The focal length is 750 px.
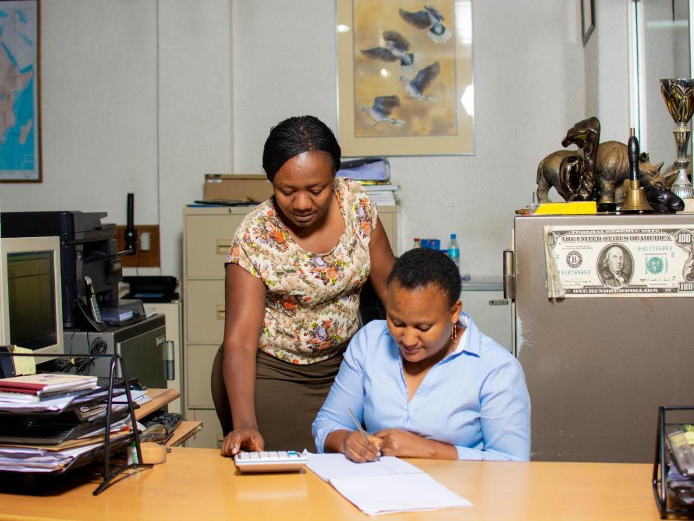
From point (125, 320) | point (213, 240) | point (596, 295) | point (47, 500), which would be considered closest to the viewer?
point (47, 500)

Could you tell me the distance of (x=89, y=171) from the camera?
14.4 feet

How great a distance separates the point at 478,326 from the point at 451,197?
81 centimetres

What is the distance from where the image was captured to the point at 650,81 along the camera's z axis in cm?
309

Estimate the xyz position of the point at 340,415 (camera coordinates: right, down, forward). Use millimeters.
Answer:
(-15, 377, 1835)

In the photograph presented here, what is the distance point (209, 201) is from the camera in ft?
12.5

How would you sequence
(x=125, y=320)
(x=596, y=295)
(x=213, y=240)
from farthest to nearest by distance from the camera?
(x=213, y=240), (x=125, y=320), (x=596, y=295)

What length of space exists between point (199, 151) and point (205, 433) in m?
1.54

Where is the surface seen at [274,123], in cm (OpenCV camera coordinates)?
(-41, -77, 426)

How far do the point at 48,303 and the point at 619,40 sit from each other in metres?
2.65

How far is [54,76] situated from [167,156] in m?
0.85

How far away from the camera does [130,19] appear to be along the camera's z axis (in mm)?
4280

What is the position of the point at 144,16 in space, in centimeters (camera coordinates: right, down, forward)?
(-114, -138, 426)

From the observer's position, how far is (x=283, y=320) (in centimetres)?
213

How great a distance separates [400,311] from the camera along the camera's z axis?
5.35ft

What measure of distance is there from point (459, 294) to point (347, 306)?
56cm

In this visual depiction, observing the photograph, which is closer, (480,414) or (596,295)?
(480,414)

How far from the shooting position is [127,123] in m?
4.32

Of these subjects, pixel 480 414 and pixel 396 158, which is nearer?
pixel 480 414

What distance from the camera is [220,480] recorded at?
1.53 metres

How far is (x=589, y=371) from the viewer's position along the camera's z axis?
7.10 feet

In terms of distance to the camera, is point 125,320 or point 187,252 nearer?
point 125,320

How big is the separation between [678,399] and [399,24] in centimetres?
272
